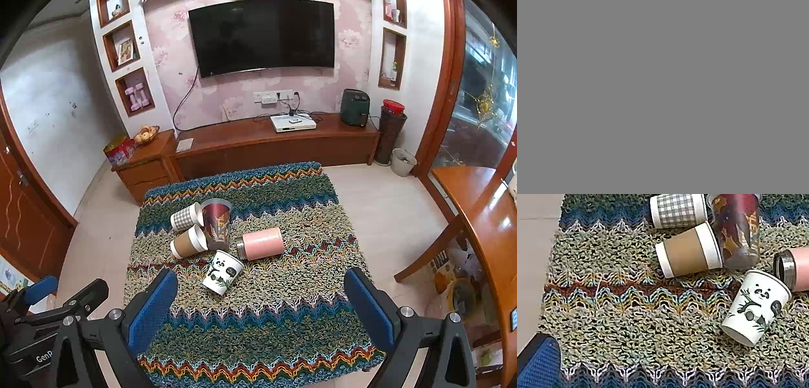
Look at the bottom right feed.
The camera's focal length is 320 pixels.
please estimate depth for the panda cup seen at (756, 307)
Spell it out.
thirty-nine centimetres

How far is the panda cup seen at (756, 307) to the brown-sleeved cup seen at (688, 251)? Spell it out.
twelve centimetres

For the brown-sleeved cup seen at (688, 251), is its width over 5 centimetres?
yes

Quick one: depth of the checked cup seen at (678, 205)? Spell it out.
forty-nine centimetres

